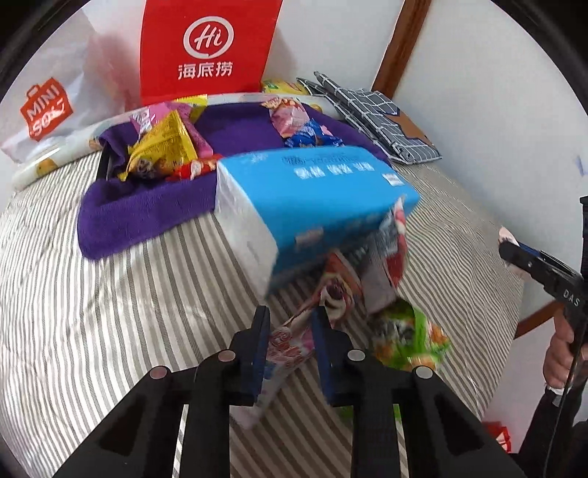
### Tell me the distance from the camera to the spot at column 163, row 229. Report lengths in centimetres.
The depth is 15.6 centimeters.

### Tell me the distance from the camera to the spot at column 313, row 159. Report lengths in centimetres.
The depth is 15.4 centimeters.

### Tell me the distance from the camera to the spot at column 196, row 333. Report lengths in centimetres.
The depth is 12.2 centimeters.

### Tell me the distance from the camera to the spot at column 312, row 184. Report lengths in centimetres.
The depth is 13.4 centimeters.

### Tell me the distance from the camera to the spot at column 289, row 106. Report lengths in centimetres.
The depth is 26.9 centimeters.

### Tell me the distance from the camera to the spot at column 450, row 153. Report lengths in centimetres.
The depth is 47.5 centimeters.

